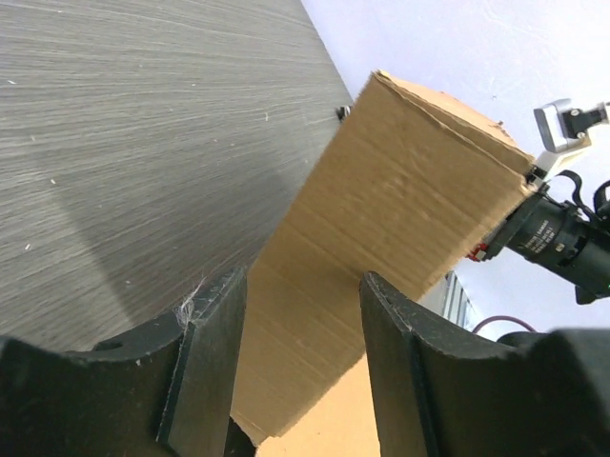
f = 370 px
Seen from the camera, the point at x=411, y=386 lies at a depth of 3 inches.
The point at x=466, y=165 appears at a camera distance of 5 inches.
distance from the point at x=213, y=397 to the point at x=450, y=256 is roughly 4 inches
The vector from the point at x=411, y=386 to the point at x=466, y=165 has a length of 3 inches.
Comparing the point at x=213, y=397 with the point at x=450, y=256, the nearer to the camera is the point at x=213, y=397.
